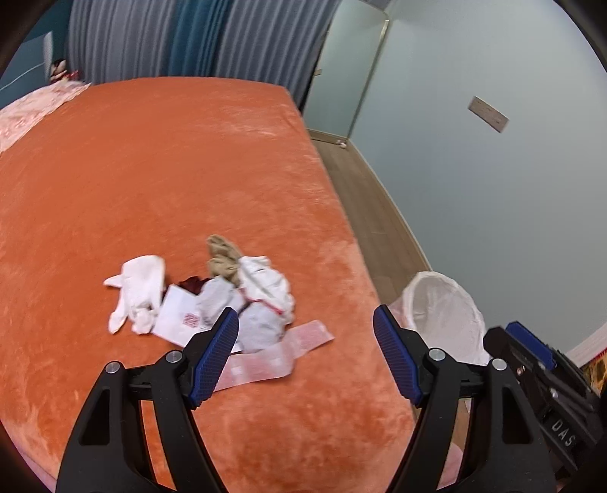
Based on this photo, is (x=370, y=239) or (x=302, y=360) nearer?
(x=302, y=360)

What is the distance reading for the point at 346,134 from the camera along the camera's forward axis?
6.699 feet

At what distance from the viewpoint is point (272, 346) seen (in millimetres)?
255

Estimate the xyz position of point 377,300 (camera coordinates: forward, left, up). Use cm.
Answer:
(40.1, -13.2, -9.7)

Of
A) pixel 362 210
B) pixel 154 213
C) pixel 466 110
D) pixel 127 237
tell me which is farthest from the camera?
pixel 362 210

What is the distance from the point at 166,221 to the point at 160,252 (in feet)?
0.23

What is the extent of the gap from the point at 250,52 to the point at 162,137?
4.670 feet

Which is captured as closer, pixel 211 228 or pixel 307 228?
pixel 211 228

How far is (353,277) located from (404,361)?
0.34 metres

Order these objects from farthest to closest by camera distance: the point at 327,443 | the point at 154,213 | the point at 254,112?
the point at 254,112, the point at 154,213, the point at 327,443

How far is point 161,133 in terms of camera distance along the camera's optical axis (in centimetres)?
53.4

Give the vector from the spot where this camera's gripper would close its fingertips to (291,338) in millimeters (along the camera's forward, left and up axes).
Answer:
(164, 16, -88)

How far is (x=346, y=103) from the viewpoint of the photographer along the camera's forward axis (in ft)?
5.96

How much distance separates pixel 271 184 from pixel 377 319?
445mm

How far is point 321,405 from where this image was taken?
0.25 meters

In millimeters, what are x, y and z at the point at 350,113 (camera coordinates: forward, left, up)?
(1891, -428, 1236)

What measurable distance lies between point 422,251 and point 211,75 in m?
1.99

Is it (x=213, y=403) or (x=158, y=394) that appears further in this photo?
(x=213, y=403)

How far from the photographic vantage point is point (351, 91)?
5.683 feet

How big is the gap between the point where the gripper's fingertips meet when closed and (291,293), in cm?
21.9

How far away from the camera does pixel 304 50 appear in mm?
1346

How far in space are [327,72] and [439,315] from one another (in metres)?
1.98

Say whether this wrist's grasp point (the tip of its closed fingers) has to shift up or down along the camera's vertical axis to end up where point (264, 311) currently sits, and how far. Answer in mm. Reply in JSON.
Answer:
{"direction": "down", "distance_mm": 39}

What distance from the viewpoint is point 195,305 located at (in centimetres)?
25.8

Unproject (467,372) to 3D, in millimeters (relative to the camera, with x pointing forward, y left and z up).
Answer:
(63, -63, -48)

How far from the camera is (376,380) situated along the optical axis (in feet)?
0.94

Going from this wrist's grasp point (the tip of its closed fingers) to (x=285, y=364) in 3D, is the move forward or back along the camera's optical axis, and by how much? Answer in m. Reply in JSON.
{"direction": "forward", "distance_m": 0.124}
